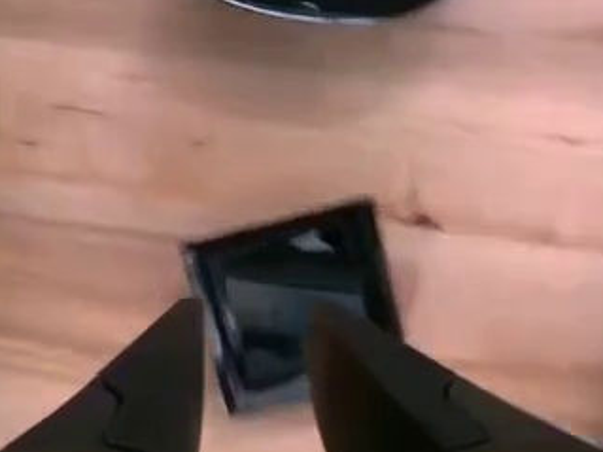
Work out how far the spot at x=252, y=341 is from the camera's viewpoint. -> It's 209 mm away.
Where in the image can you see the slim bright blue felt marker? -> I don't see the slim bright blue felt marker anywhere in the frame.
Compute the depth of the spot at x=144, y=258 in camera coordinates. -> About 208 mm from the camera.
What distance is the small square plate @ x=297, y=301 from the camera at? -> Roughly 208 mm from the viewpoint.
